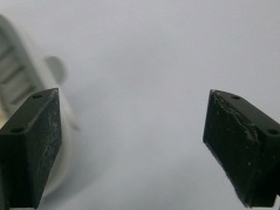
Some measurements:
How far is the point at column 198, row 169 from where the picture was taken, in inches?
Roughly 8.1in.
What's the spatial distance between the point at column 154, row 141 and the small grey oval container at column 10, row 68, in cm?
Roughly 12.2cm.
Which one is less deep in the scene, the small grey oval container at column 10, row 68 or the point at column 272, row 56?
Should be the small grey oval container at column 10, row 68.
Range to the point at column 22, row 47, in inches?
I'd estimate 6.7in.
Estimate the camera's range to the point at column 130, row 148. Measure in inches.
8.0in from the camera.
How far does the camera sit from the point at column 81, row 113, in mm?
I'd say 205mm.
